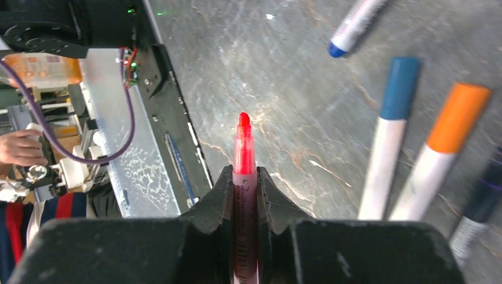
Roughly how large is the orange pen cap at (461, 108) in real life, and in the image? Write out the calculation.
True size ≈ 3.1 cm
Endpoints: (440, 152), (474, 85)
Apparent size = √((474 − 440)² + (152 − 85)²) = 75 px
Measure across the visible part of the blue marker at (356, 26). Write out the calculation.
True size ≈ 1.2 cm
Endpoints: (345, 17), (363, 31)
Apparent size = √((363 − 345)² + (31 − 17)²) = 23 px
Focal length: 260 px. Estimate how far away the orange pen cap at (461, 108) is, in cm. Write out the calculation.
Depth = focal length × true size ÷ apparent size = 260 × 3.1 ÷ 75 = 10.7 cm
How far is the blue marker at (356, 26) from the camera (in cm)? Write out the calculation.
Depth = focal length × true size ÷ apparent size = 260 × 1.2 ÷ 23 = 13.6 cm
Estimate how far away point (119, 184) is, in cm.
66.5
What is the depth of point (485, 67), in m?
0.106
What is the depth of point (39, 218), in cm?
89.8
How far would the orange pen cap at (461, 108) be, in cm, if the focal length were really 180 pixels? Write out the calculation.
Depth = focal length × true size ÷ apparent size = 180 × 3.1 ÷ 75 = 7.4 cm
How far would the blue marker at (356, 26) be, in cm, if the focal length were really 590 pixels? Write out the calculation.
Depth = focal length × true size ÷ apparent size = 590 × 1.2 ÷ 23 = 30.8 cm
